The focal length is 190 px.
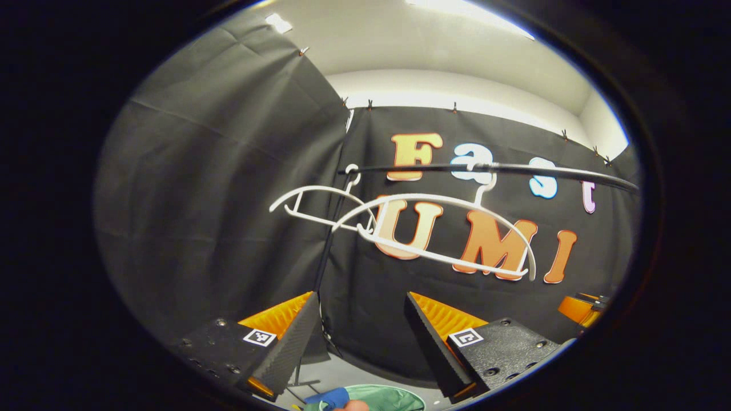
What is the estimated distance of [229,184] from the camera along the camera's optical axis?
1.063 feet

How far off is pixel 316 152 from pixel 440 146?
442mm

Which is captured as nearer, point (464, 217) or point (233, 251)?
point (233, 251)

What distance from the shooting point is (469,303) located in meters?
0.441

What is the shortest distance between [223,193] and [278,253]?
0.254 m

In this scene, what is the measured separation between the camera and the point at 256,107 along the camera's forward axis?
1.086ft

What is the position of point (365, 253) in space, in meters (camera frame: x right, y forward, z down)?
(0.007, 0.612, 0.181)

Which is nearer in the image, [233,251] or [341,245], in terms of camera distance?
[233,251]

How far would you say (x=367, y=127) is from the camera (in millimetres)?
717

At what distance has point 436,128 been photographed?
61.7cm

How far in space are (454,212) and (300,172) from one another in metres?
0.493

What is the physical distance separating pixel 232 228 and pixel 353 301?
49.8 cm

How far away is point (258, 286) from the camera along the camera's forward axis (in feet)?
1.315

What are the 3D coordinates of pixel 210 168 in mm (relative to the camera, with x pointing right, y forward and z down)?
(-316, 270, -89)

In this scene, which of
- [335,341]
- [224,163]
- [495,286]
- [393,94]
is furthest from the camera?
[393,94]

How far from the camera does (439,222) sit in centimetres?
52.5

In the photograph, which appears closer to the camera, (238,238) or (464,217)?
(238,238)

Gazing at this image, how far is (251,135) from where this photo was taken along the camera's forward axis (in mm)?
349

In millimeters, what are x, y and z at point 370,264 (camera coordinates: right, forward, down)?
(25, 593, 223)

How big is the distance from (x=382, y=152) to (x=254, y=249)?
1.876 ft

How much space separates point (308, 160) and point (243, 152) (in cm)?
24.4

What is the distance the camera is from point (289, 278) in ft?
1.631

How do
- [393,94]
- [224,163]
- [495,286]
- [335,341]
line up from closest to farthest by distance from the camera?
1. [224,163]
2. [495,286]
3. [335,341]
4. [393,94]
